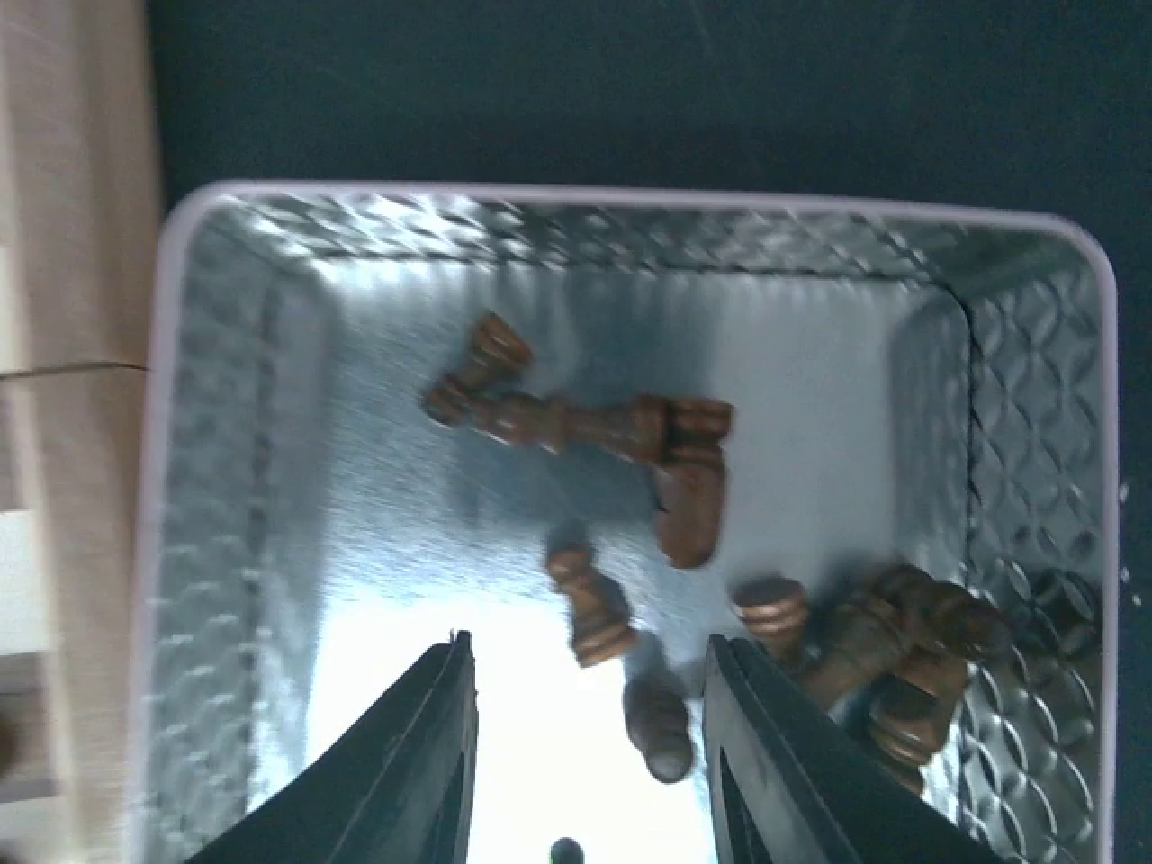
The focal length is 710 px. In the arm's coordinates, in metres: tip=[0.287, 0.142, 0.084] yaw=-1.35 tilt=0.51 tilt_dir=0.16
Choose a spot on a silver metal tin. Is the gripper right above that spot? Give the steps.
Silver metal tin: at (909, 355)
Going straight down, the gripper lands at: (576, 596)
Gap right in the image ≈ 0.081 m
Gap up in the image ≈ 0.057 m
Image right, in the arm's axes = (cos(yaw), sin(yaw)) = (cos(-1.35), sin(-1.35)) = (0.219, -0.976)
Image up, in the arm's axes = (-sin(yaw), cos(yaw)) = (0.976, 0.219)
Move = gap right × image right + gap up × image up = 0.081 × (0.219, -0.976) + 0.057 × (0.976, 0.219) = (0.073, -0.067) m
Goal = tip + move = (0.287, 0.142) + (0.073, -0.067) = (0.360, 0.075) m
Distance to move = √(0.073² + (-0.067)²) = 0.099 m
Lined up (within 0.02 m)? 0.099 ≥ 0.02, so no
